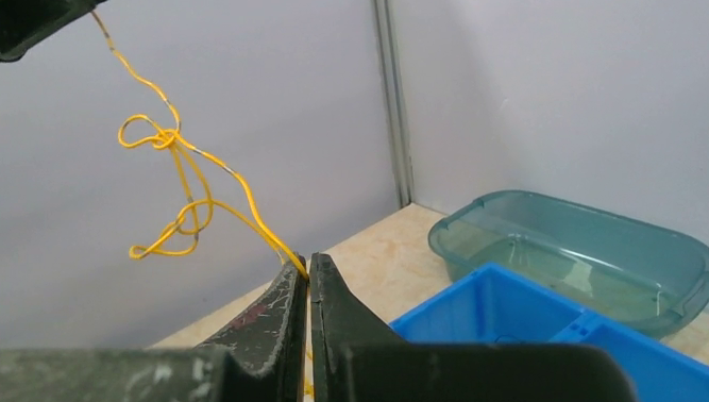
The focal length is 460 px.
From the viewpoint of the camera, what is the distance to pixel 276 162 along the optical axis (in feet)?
2.877

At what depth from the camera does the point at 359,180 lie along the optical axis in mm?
1018

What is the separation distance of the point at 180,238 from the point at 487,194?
58.9 centimetres

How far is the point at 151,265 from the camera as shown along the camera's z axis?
0.773 m

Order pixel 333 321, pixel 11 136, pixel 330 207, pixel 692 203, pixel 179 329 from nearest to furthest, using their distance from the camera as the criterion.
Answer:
pixel 333 321 → pixel 11 136 → pixel 692 203 → pixel 179 329 → pixel 330 207

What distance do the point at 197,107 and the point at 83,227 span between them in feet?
0.861

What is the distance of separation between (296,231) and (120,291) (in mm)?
348

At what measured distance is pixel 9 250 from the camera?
2.082 ft

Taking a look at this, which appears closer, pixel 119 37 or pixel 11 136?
pixel 11 136

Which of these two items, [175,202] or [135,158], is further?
[175,202]

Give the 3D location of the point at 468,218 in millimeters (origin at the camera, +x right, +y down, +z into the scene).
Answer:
(205, 32, 852)

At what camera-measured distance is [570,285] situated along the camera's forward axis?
0.744 metres

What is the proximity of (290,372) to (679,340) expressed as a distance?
0.730m

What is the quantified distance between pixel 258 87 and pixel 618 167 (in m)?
0.598

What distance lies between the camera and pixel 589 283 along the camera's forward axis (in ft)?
2.442

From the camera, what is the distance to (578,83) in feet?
2.324

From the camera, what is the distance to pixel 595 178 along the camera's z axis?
0.749 m

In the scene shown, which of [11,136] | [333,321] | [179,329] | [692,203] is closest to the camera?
[333,321]

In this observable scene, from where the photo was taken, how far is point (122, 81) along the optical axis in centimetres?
67.6

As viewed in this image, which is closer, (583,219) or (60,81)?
(60,81)

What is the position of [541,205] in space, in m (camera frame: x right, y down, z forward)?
(0.332, 0.008, 0.840)

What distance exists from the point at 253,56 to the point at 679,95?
635 mm

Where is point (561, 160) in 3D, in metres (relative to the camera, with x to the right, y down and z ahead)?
(0.341, -0.068, 0.780)
